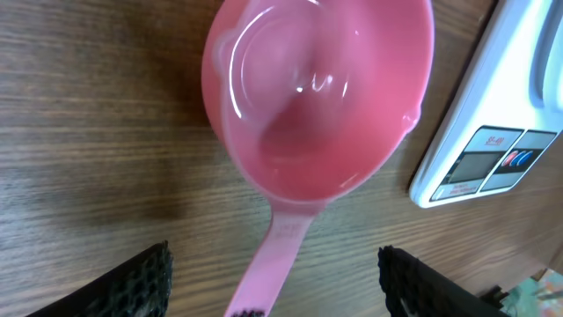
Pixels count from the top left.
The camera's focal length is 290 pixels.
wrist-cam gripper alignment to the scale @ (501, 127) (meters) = right: 0.13 / up: 0.01
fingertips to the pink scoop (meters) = 0.07
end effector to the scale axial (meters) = 0.09
